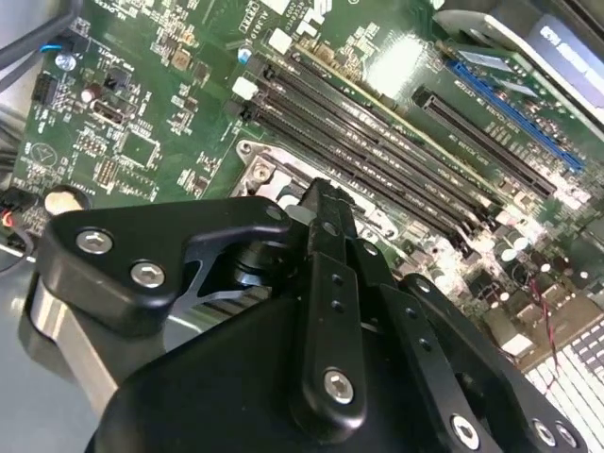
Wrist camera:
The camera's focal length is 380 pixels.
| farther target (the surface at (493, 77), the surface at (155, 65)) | the surface at (155, 65) |
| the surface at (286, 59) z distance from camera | 16.3 cm |
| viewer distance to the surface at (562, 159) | 19.0 cm |
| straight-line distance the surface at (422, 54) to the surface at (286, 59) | 6.1 cm |
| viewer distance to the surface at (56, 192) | 19.2 cm |
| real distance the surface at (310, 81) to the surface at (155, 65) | 7.0 cm |
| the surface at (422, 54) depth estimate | 16.7 cm |
